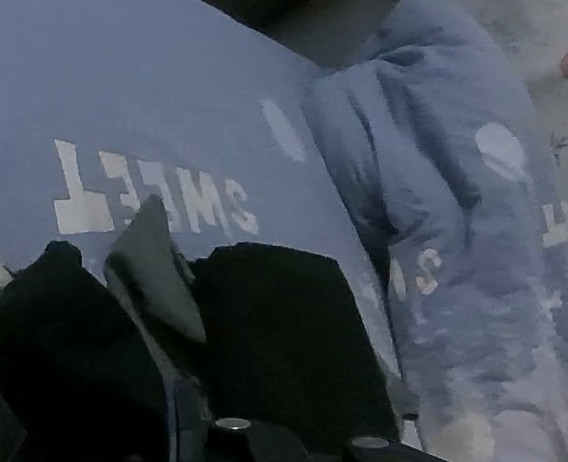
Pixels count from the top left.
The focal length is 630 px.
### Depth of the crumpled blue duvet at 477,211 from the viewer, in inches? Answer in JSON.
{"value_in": 30.9}

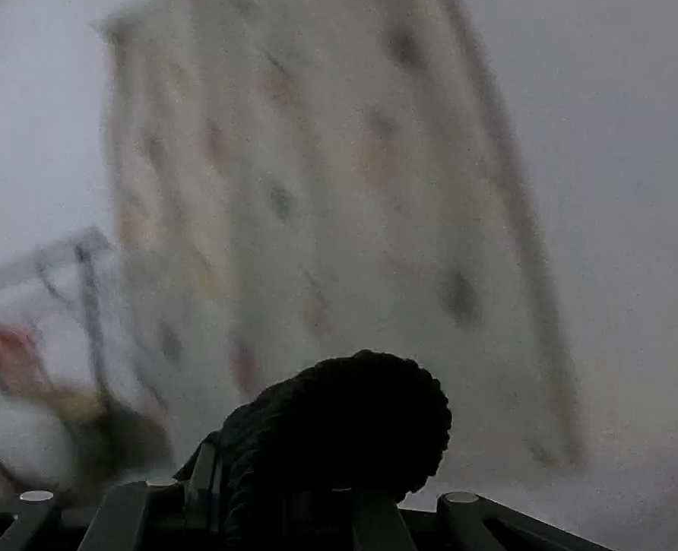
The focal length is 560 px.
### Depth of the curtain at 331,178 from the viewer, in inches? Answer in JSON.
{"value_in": 46.8}

